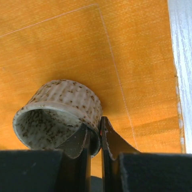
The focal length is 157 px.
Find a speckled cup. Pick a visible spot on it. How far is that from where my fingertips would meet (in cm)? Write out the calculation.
Where the fingertips would meet: pixel (97, 118), depth ~ 14.9 cm
Speckled cup: pixel (65, 96), depth ~ 11.8 cm
Forward = object depth - fingertip depth = 11.8 - 14.9 = -3.1 cm
Right of the fingertips ~ -2.3 cm
Down from the fingertips ~ -2.1 cm
Straight-line distance = sqrt(forward**2 + right**2 + down**2) = sqrt((-3.1)**2 + (-2.3)**2 + (-2.1)**2) = 4.4 cm
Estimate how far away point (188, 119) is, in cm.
15.4
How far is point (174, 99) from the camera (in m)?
0.142
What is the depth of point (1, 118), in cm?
18.6
